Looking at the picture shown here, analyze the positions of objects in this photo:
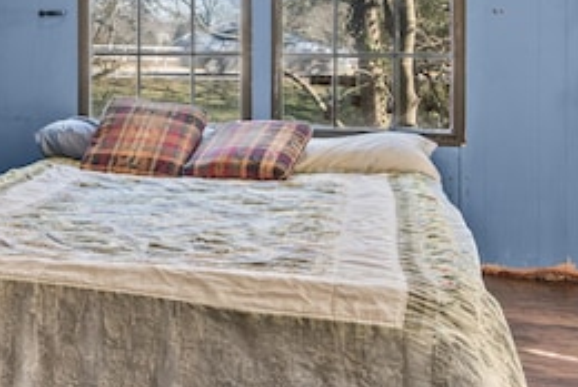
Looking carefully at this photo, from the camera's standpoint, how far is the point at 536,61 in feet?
13.8

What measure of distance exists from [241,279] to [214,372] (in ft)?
0.72

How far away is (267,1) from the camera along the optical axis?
14.0 ft

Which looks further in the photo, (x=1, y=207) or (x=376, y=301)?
(x=1, y=207)

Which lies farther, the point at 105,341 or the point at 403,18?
the point at 403,18

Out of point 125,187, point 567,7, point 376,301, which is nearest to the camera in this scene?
point 376,301

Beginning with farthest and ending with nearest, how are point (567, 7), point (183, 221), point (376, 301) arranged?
point (567, 7) → point (183, 221) → point (376, 301)

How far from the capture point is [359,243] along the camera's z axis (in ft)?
7.70

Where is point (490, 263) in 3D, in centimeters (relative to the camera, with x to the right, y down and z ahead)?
(99, 33, 440)

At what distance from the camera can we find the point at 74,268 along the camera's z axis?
1963mm

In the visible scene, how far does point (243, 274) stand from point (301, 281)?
0.14 meters

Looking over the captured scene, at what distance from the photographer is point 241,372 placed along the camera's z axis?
6.02ft

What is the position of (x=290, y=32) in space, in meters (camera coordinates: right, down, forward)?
(0.00, -0.85, 4.32)

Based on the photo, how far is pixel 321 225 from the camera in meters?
2.59

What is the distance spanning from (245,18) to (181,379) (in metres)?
2.79

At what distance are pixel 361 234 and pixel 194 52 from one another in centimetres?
222

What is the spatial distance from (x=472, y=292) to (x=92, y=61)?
117 inches

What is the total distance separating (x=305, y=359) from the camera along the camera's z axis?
183 cm

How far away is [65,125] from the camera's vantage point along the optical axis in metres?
3.95

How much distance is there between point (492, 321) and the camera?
2.01 m

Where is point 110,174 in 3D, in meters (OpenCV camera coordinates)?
(-0.78, -0.08, 3.53)

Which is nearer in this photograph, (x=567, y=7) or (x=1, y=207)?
(x=1, y=207)

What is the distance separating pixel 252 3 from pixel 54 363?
9.15 ft
